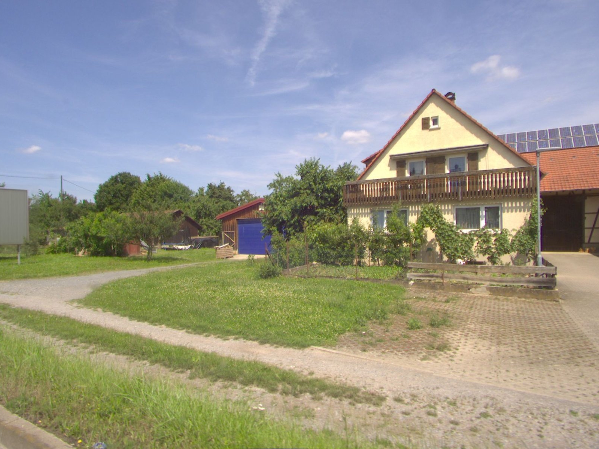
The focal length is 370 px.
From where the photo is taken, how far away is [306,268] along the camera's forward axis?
56.0 ft

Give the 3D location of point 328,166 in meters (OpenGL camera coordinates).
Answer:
(1.96, 3.75, -24.93)

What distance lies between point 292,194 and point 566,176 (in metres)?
20.9

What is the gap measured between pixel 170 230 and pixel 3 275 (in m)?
10.3

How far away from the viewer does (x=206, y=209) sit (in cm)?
5133

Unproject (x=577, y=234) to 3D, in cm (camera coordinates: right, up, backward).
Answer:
(2122, -74, -2943)

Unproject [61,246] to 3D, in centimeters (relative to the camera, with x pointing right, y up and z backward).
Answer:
(-2102, -183, -3130)

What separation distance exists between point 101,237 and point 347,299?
23.2 metres

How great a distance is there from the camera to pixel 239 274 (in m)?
15.2

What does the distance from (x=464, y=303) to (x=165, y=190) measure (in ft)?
177

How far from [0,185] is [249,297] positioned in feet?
175

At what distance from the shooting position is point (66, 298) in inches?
415

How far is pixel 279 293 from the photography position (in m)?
10.7

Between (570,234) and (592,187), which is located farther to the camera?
(570,234)

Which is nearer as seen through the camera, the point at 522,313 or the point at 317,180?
the point at 522,313

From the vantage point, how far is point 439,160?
68.1 ft

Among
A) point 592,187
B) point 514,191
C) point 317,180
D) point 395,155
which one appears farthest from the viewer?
point 592,187

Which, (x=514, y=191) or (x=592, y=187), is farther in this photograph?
(x=592, y=187)

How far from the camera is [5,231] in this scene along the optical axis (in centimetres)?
2039

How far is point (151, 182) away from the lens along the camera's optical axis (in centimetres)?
6108

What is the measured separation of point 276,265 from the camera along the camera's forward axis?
580 inches

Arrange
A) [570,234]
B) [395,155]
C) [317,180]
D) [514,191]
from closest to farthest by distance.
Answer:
[514,191], [395,155], [317,180], [570,234]

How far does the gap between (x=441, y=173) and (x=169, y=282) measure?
609 inches
